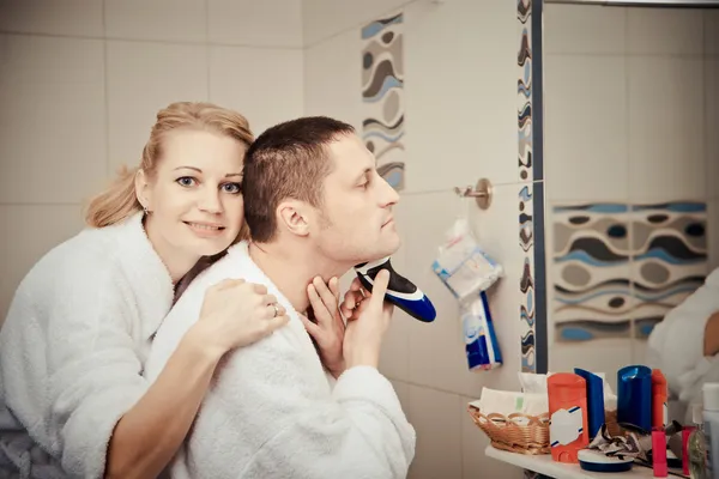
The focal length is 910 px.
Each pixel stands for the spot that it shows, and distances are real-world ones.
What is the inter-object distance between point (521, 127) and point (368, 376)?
65cm

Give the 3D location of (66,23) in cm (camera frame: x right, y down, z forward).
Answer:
(-55, -41, 171)

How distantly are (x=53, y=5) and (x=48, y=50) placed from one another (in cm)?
10

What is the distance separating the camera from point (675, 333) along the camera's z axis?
161 centimetres

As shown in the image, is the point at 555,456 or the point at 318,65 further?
the point at 318,65

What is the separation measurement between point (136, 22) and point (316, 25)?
18.8 inches

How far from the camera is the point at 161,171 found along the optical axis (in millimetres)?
1477

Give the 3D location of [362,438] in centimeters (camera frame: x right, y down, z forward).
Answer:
(0, 28, 128)

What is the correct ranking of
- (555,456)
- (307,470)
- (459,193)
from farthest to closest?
1. (459,193)
2. (555,456)
3. (307,470)

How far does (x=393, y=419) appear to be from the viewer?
1321 millimetres

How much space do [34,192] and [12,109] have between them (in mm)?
154

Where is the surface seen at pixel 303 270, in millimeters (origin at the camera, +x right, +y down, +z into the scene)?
(-87, 48, 1422)

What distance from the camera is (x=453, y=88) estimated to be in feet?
6.39

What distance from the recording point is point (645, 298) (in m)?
1.64

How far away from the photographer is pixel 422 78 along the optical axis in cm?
204

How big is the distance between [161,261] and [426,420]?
33.7 inches

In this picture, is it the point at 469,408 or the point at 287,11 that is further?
the point at 287,11

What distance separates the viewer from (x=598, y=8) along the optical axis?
1.67 metres

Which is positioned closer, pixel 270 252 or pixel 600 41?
pixel 270 252

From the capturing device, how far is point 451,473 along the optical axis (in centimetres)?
202

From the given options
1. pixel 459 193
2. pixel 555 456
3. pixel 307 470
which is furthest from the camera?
pixel 459 193

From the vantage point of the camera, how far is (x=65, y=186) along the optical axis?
1.68 meters

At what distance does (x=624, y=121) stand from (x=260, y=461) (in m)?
0.90
